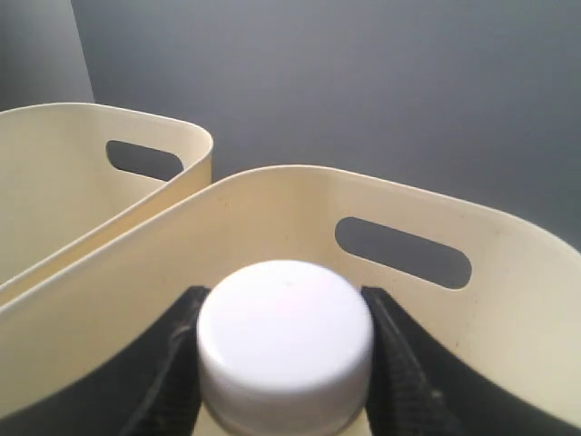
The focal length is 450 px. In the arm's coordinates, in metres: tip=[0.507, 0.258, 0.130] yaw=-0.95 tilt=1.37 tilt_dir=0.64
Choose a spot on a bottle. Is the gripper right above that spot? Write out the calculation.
Bottle: pixel (285, 343)
Going straight down, the gripper lands at: (287, 317)
Gap right in the image ≈ 0.000 m
Gap up in the image ≈ -0.024 m
Image right, in the arm's axes = (cos(yaw), sin(yaw)) = (cos(-0.95), sin(-0.95)) = (0.582, -0.813)
Image up, in the arm's axes = (-sin(yaw), cos(yaw)) = (0.813, 0.582)
Move = gap right · image right + gap up · image up = 0.000 · (0.582, -0.813) + (-0.024) · (0.813, 0.582) = (-0.020, -0.014) m
Goal = tip + move = (0.507, 0.258) + (-0.020, -0.014) = (0.487, 0.244) m
Distance to move = √((-0.020)² + (-0.014)²) = 0.024 m
Lined up (within 0.02 m)? 0.024 ≥ 0.02, so no
